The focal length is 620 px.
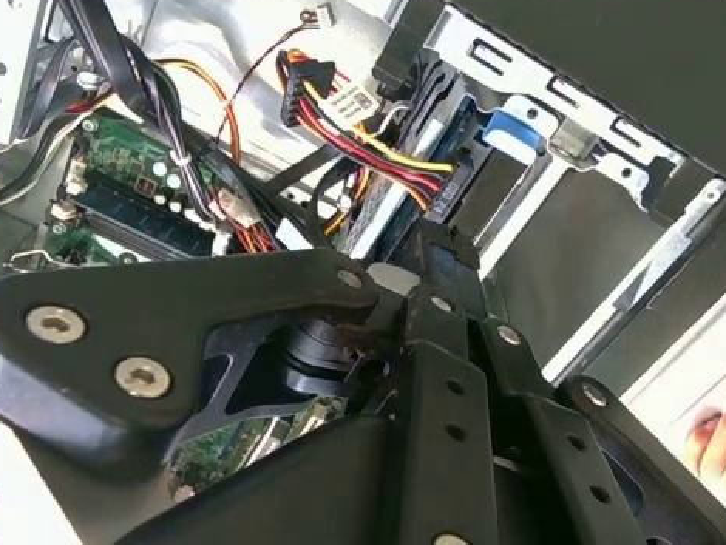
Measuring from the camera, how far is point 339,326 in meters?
0.109

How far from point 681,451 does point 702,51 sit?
1.273 feet

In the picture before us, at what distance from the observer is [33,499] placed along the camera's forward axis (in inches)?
2.57

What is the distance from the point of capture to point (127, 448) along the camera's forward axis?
67mm

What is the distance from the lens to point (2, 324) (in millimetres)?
69

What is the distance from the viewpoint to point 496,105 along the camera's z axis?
182 millimetres

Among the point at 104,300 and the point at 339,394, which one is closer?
the point at 104,300

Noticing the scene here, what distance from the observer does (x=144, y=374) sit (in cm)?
7.2

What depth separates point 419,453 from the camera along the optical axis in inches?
2.88

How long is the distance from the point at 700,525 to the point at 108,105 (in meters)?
0.347

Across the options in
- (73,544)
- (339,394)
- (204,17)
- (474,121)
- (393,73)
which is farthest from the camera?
(204,17)

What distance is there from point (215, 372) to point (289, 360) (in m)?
0.015

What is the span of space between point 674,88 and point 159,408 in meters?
0.153

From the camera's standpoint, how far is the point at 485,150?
0.194 metres

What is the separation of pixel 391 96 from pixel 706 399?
32.2cm

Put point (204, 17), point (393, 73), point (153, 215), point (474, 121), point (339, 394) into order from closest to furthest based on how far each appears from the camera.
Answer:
point (339, 394) < point (393, 73) < point (474, 121) < point (204, 17) < point (153, 215)

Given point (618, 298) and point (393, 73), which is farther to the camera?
point (618, 298)

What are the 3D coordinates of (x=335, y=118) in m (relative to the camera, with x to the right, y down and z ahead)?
(-0.009, -0.050, 0.202)

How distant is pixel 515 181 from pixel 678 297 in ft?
0.210

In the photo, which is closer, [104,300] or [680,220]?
[104,300]

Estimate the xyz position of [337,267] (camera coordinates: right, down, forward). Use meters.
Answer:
(-0.005, -0.001, 0.117)

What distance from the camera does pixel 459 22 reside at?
16.1 cm

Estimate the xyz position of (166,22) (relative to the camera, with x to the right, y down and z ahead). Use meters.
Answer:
(-0.103, -0.131, 0.331)
